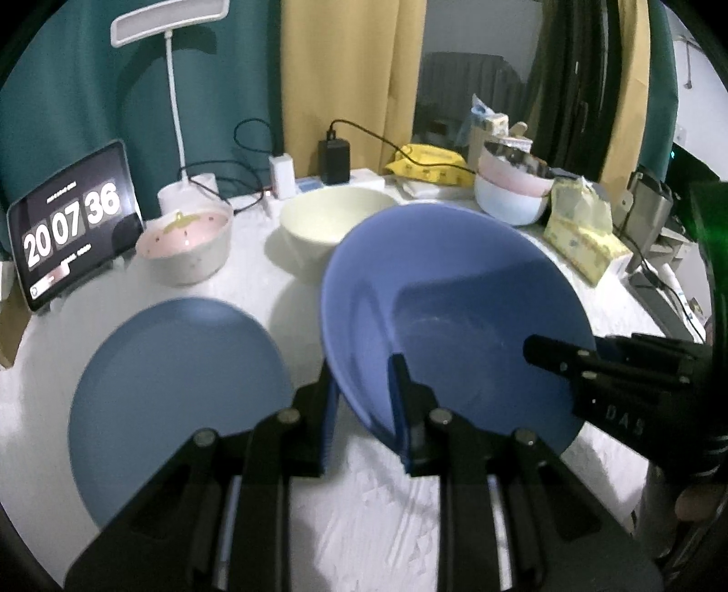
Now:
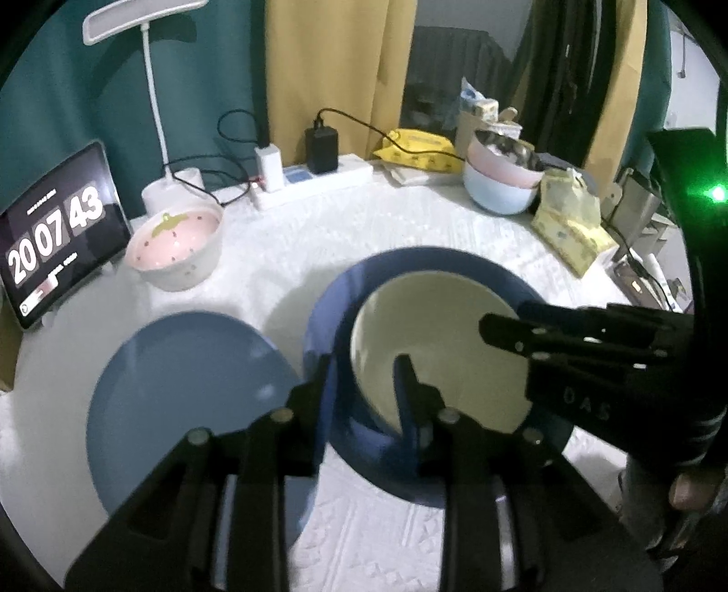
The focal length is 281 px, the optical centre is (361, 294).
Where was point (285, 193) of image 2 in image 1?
[296, 201]
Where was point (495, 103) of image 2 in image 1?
[504, 117]
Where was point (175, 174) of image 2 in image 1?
[191, 178]
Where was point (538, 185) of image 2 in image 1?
[548, 193]
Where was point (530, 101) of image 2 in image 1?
[543, 123]
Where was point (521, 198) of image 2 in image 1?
[531, 207]
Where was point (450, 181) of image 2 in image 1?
[461, 194]
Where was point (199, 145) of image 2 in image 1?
[216, 151]
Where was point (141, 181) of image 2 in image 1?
[158, 183]
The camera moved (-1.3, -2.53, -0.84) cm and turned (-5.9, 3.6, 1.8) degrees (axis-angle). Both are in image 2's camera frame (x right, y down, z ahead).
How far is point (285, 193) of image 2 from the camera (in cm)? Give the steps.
Match in image 1: (296, 201)
Lens distortion: too large to triangulate
Estimated depth ≈ 36.6 cm
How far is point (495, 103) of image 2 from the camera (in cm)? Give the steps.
Match in image 1: (504, 117)
Lens distortion: too large to triangulate
Estimated depth ≈ 37.0 cm
